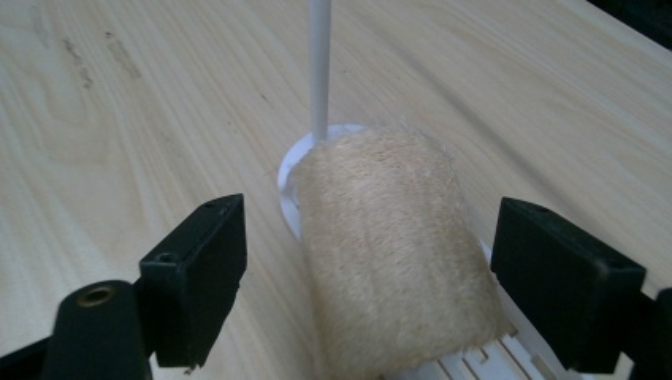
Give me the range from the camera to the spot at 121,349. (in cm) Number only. 4.9
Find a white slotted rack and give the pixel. 477,358
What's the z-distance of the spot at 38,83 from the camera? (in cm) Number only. 20.4
